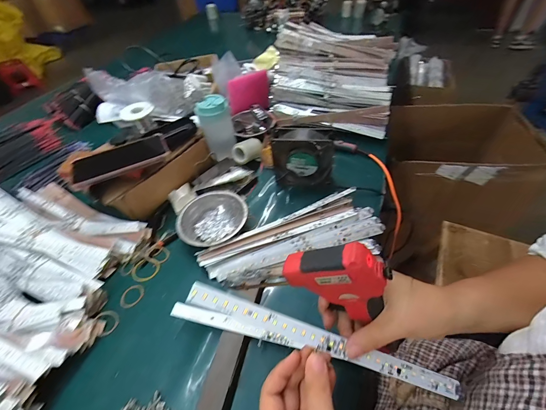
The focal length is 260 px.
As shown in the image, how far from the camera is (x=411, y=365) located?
10.14 inches

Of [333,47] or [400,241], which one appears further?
[333,47]

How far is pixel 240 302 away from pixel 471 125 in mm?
1285

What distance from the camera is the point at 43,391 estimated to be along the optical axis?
338 millimetres

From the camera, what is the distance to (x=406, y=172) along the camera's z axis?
883 millimetres

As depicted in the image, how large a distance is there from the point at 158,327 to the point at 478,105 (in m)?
1.32

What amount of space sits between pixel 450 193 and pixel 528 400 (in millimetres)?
867

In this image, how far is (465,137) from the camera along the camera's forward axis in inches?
44.89

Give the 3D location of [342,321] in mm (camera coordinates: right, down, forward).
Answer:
(75, 125, 277)

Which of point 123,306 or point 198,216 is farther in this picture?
point 198,216

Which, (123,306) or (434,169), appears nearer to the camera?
(123,306)

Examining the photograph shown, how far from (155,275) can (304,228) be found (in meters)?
0.27

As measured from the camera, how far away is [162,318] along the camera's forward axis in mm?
401

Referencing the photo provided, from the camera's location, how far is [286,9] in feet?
4.25

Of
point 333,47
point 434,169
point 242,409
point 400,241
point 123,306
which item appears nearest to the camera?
point 242,409

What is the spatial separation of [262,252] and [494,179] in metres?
0.87

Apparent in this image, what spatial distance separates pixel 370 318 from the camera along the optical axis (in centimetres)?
25.4

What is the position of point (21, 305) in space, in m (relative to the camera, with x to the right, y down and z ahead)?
(-0.388, 0.156, 0.398)

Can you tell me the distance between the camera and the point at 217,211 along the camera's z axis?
20.58 inches

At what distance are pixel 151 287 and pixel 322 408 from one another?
33.5cm

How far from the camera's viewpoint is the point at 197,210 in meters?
0.52

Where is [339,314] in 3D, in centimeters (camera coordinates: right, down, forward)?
(7.2, 12.0, 28.1)

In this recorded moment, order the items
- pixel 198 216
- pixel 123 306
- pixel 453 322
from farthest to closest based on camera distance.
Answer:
pixel 198 216 > pixel 123 306 > pixel 453 322
